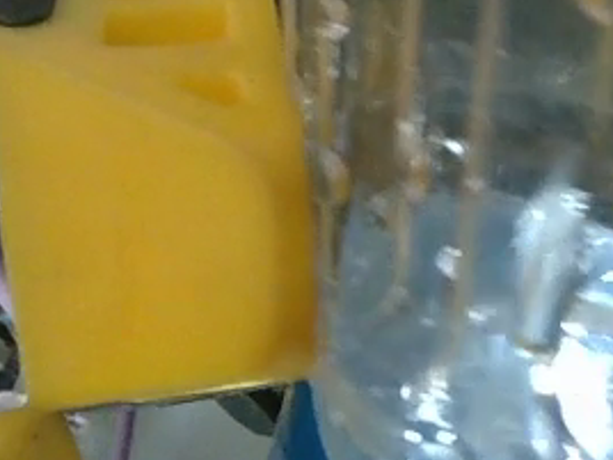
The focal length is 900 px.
**Question:** i need the depth for the spot at (497, 415)
Measure in cm.
**Answer:** 6.0 cm

**Question:** Find the real distance, not the image one, between the spot at (49, 284) and the spot at (497, 415). Measure in cm.
**Answer:** 3.7 cm

**Question:** i need the depth for the spot at (296, 94)
Measure in cm.
**Answer:** 6.6 cm

**Question:** What's the range from the camera to the spot at (186, 17) (cm)?
**Answer:** 8.4 cm

**Question:** Estimate the distance from the camera to the spot at (202, 458). Measure in cm.
**Answer:** 60.4 cm

**Question:** Depth to the spot at (506, 429), please. Measure in cm.
**Answer:** 6.0 cm

**Question:** what is distance between the spot at (252, 136) and the spot at (202, 458)
Measure in cm.
**Answer:** 56.5 cm

